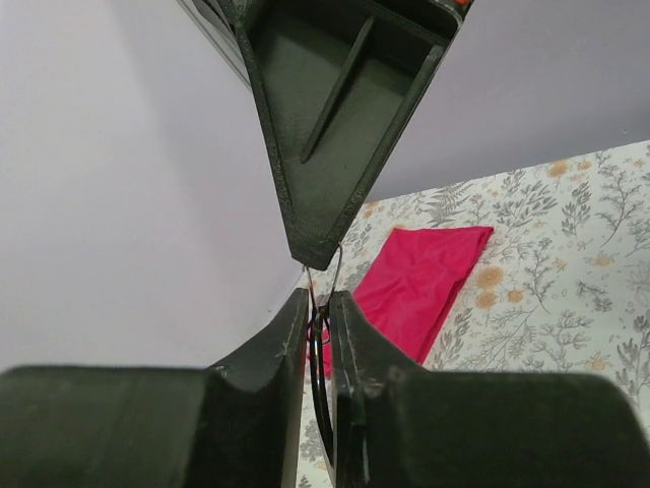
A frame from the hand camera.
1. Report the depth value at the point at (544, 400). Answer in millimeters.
Approximately 32 millimeters.
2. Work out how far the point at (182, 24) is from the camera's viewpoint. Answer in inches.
Approximately 31.4 inches.
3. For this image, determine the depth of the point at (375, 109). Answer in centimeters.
Approximately 12.6 centimeters.
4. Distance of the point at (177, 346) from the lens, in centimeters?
Approximately 75.3 centimeters.
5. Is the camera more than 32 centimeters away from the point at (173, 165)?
Yep.
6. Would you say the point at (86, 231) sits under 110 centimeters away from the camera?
Yep.
